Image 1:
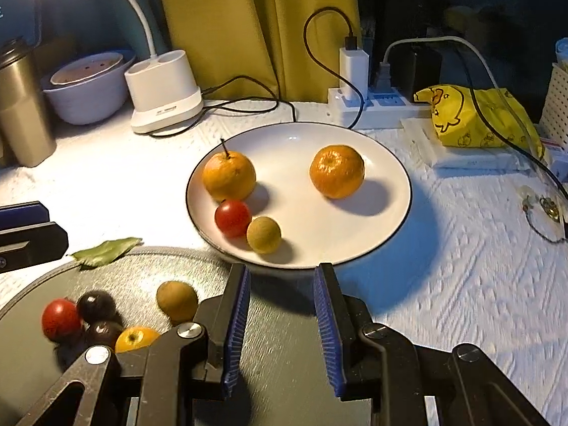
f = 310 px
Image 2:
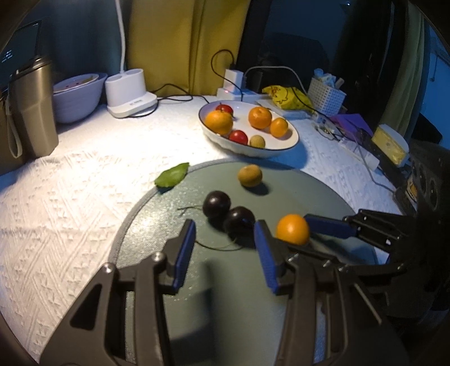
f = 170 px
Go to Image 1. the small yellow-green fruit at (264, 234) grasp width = 2.5 cm
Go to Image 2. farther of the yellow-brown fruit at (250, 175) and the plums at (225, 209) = the yellow-brown fruit
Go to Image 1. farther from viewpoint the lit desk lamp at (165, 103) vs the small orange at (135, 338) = the lit desk lamp
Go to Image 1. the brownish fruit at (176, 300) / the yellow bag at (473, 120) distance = 29.3 cm
